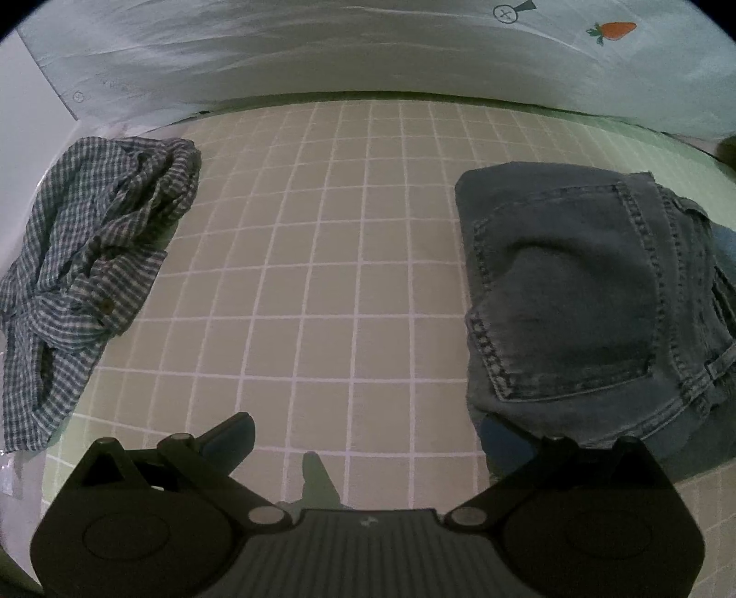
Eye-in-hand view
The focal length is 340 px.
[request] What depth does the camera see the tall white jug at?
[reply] no tall white jug in view
[request] If I'm looking through this camera, how far away is the grid mat at (321, 275)?
[reply] 10.2 inches
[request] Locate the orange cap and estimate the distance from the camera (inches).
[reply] not in the image
